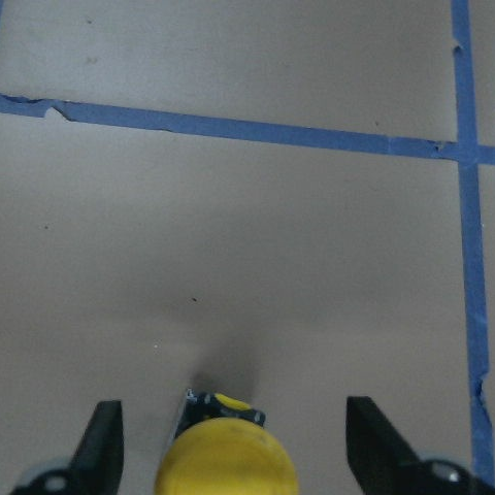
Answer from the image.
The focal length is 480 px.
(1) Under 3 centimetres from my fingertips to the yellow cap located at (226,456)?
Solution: Yes.
